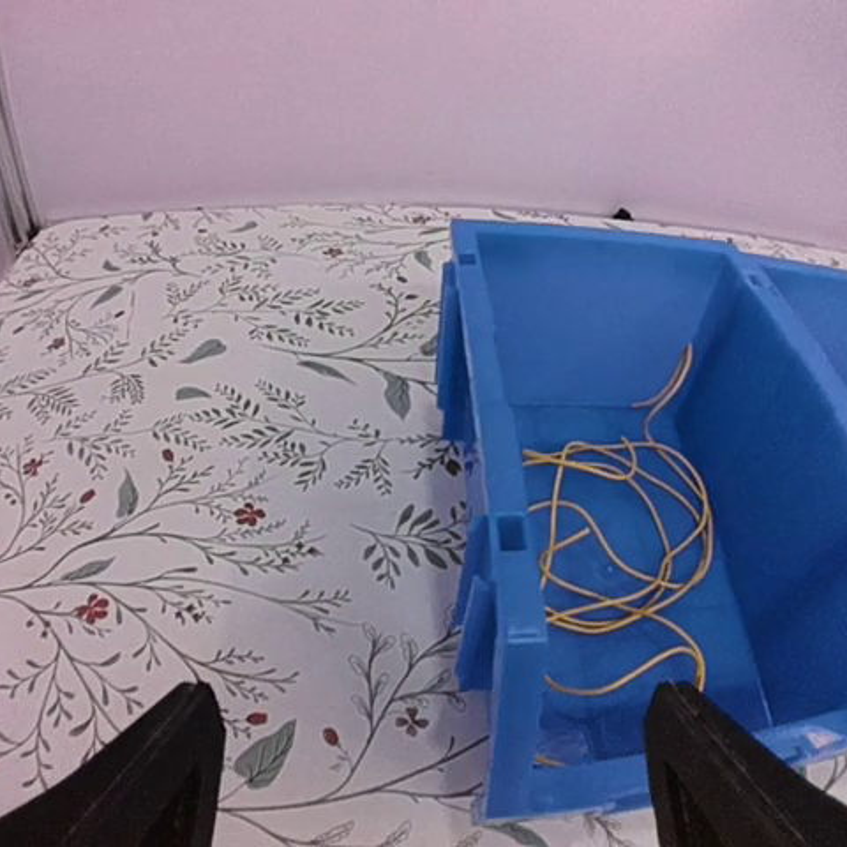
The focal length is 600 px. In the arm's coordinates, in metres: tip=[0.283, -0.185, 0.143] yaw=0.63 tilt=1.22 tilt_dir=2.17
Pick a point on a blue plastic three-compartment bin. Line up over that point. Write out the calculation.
Blue plastic three-compartment bin: pixel (835, 415)
Spot straight below the gripper: (400, 812)
Gap right in the image ~ 0.156 m
Gap up in the image ~ 0.108 m
Image right, in the arm's axes = (cos(yaw), sin(yaw)) = (cos(0.63), sin(0.63)) = (0.808, 0.589)
Image up, in the arm's axes = (-sin(yaw), cos(yaw)) = (-0.589, 0.808)
Move = gap right * image right + gap up * image up = 0.156 * (0.808, 0.589) + 0.108 * (-0.589, 0.808) = (0.062, 0.179) m
Target = tip + move = (0.283, -0.185) + (0.062, 0.179) = (0.345, -0.006) m
Length of the move = sqrt(0.062**2 + 0.179**2) = 0.189 m
Lined up to begin with (within 0.02 m)? 0.189 >= 0.02, so no
